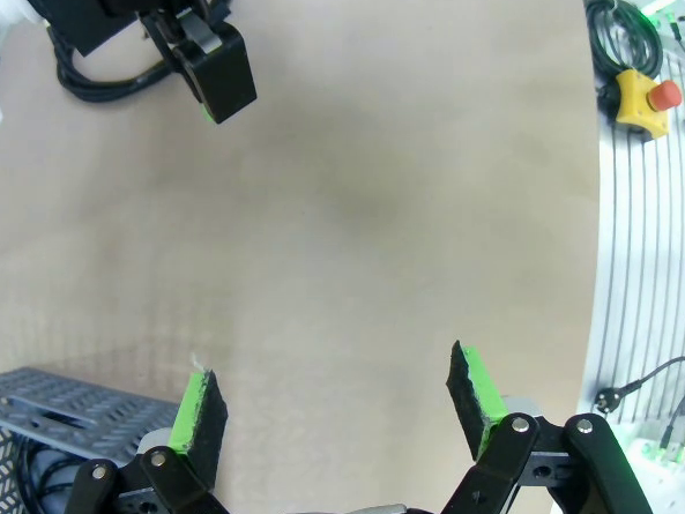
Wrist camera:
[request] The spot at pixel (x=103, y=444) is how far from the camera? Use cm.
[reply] 19.4 cm
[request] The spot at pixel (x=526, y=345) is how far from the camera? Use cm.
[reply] 31.6 cm
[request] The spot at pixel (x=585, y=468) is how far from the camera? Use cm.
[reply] 7.4 cm
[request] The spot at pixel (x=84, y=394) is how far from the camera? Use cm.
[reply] 26.6 cm
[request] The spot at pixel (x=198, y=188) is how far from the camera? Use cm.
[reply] 30.3 cm
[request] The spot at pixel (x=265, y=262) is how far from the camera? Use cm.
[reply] 30.5 cm
